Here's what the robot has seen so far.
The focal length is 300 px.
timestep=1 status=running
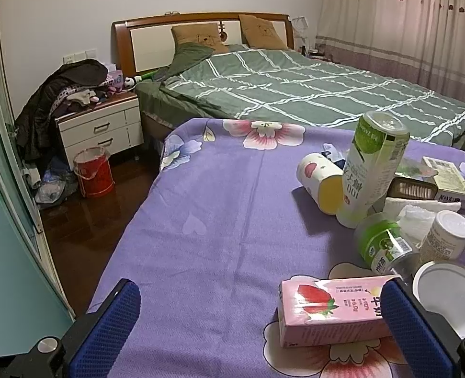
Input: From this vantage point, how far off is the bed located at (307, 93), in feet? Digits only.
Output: 5.2
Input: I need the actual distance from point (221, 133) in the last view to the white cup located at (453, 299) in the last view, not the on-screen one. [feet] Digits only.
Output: 1.7
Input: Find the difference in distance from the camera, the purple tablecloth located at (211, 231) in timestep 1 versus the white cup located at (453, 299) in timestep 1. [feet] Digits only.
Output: 0.5
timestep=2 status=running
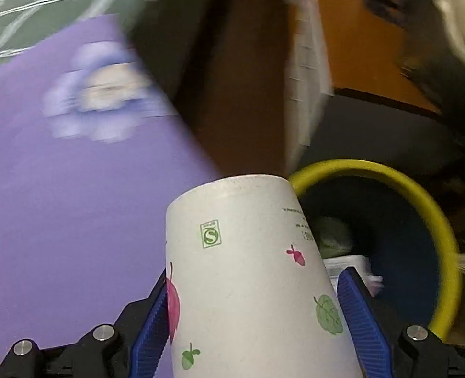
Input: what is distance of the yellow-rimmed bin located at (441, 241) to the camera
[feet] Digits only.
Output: 0.9
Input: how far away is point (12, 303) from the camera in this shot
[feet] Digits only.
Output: 0.6
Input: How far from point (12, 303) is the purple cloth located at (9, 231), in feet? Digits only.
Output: 0.2
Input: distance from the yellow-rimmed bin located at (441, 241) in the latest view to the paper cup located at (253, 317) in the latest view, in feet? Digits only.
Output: 1.0
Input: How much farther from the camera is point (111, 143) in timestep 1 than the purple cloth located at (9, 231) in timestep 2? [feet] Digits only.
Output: 5.5
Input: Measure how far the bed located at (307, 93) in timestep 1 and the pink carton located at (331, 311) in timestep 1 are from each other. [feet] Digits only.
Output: 5.1
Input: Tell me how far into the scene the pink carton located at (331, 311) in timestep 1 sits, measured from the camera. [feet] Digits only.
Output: 0.7
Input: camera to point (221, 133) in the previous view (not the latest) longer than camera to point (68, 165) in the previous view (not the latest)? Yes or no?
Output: No.
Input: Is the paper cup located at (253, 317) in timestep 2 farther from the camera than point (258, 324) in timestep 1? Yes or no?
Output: No.
